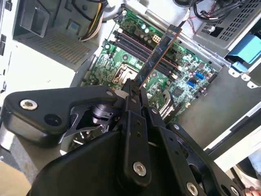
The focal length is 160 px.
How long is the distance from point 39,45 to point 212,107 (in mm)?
325

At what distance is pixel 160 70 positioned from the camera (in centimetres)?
35.2

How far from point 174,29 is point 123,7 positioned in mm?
199

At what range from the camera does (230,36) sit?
214mm

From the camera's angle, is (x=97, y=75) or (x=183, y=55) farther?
(x=97, y=75)

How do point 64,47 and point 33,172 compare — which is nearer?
point 33,172

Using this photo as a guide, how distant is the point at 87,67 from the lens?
0.339 metres

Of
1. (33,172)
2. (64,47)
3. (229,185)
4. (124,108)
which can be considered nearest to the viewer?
(33,172)

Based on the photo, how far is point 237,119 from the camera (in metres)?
0.262

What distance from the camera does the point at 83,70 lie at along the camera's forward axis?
0.973 feet

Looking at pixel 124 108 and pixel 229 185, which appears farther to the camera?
pixel 124 108

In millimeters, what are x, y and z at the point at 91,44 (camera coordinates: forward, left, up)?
(331, 80, 109)

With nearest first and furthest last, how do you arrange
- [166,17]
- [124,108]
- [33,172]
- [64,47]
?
[33,172]
[124,108]
[64,47]
[166,17]

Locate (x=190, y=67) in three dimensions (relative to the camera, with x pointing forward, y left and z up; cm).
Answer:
(35.3, -13.3, 6.5)

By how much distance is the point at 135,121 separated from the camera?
0.303 feet

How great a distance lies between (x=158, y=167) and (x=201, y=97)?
33.4 centimetres

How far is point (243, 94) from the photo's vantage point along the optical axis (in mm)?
274

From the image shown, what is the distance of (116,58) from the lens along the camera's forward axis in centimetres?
34.9

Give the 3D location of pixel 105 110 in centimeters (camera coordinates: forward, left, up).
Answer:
(10.9, 1.6, -0.9)

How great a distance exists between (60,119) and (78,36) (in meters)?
0.308

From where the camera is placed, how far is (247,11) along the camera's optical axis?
8.16 inches

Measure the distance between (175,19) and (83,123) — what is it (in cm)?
30.6

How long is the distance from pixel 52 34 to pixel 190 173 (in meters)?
0.293
